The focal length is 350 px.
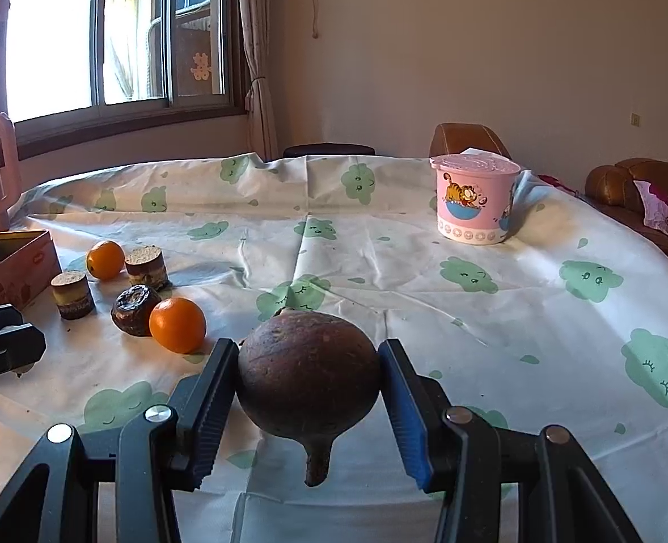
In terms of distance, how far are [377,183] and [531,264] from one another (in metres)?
0.22

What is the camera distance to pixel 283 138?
2523 mm

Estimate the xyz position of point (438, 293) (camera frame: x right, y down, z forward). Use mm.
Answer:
(82, 17, 264)

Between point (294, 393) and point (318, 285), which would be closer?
point (294, 393)

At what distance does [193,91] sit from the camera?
6.172 feet

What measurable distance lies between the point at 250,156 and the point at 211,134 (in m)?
1.74

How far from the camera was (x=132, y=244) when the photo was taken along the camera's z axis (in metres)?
0.34

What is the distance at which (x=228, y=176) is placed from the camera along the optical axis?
0.46 metres

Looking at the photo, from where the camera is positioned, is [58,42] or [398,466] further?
[58,42]

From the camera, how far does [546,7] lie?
1.54 m

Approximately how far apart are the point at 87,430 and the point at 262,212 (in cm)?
34.1

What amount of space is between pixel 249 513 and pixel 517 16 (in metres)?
2.73

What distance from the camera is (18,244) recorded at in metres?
0.27

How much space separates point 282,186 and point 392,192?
142 millimetres

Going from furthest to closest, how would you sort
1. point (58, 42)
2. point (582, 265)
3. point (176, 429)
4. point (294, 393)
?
1. point (58, 42)
2. point (582, 265)
3. point (294, 393)
4. point (176, 429)

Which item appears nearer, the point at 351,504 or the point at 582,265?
the point at 351,504

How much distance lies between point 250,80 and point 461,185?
2.30 meters

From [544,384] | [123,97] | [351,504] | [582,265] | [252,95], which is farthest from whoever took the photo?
[252,95]

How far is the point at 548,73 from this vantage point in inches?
69.85

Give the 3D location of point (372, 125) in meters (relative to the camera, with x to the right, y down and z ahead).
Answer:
(0.295, -1.053, 2.358)

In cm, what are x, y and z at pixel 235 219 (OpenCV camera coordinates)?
(-12.2, -6.4, 41.7)

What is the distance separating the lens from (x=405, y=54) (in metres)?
2.06

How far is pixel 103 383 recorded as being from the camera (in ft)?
0.54
